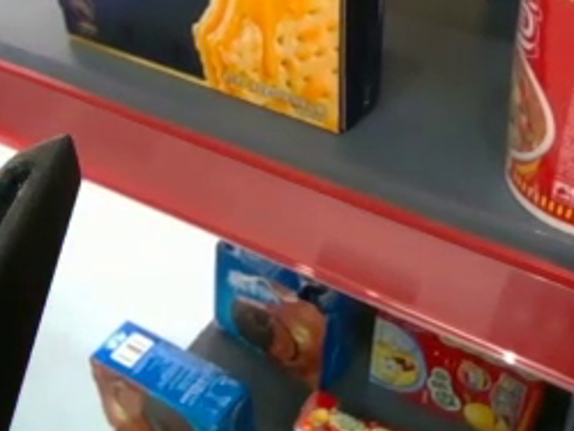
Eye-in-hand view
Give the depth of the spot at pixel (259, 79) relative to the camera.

33.2 cm.

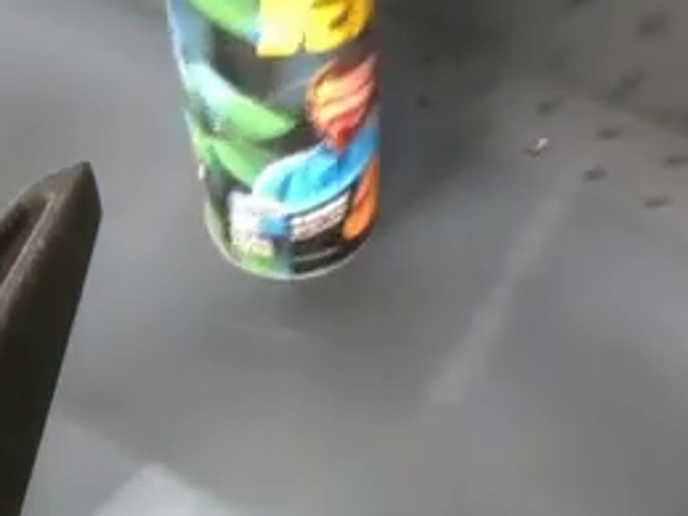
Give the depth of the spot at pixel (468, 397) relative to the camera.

30.4 cm.

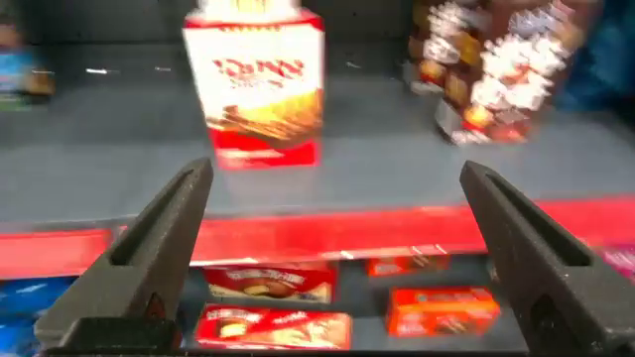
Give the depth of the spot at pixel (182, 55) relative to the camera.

46.5 cm.

